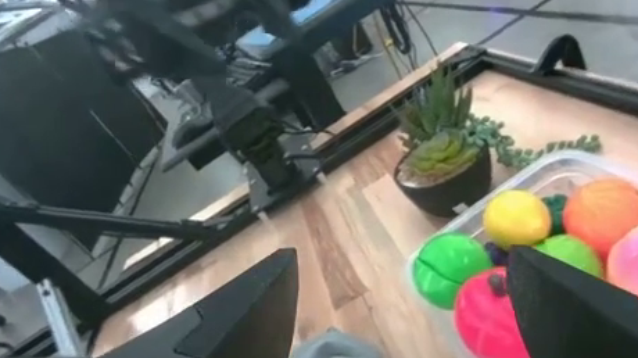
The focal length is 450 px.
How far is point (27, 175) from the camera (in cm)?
354.2
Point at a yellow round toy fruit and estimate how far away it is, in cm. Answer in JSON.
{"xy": [518, 215], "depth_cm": 30.2}
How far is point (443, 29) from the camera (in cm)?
390.1
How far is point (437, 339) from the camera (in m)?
0.363
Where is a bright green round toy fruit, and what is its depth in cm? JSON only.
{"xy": [452, 258], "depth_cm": 28.0}
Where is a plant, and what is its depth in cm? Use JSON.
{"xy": [440, 157], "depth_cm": 42.9}
